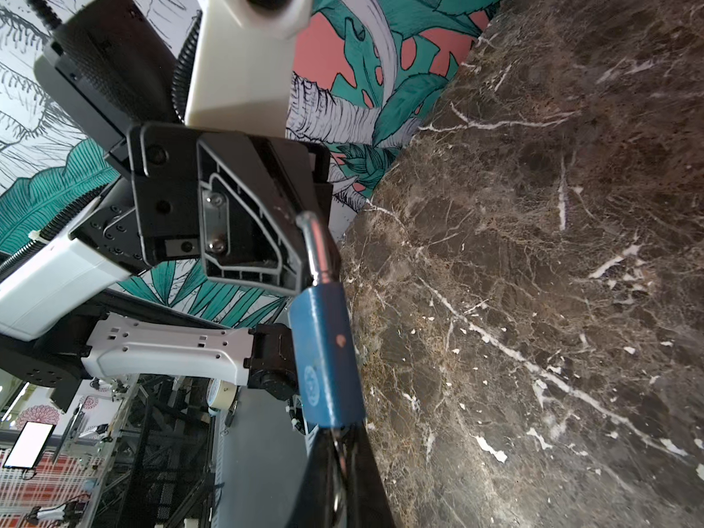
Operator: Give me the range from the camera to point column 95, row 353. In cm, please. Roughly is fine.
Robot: 33
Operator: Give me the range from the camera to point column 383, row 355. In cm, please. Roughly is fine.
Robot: 43
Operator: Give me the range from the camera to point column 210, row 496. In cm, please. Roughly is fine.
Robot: 67
